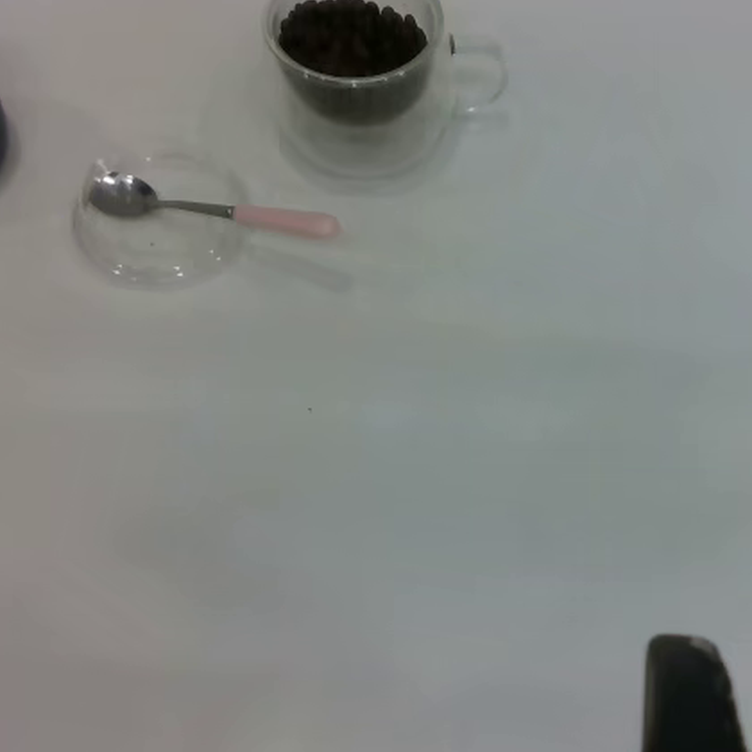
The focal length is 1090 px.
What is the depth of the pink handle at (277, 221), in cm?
55.5
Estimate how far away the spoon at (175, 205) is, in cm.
55.8
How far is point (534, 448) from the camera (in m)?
0.512
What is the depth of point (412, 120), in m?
0.599
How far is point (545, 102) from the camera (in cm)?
61.2
